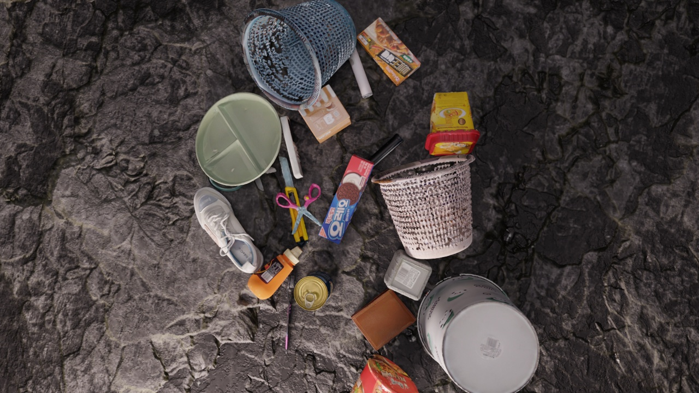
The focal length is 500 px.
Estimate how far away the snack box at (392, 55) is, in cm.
120.4
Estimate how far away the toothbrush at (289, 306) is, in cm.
120.3
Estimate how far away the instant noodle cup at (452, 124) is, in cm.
115.1
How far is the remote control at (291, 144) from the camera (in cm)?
119.6
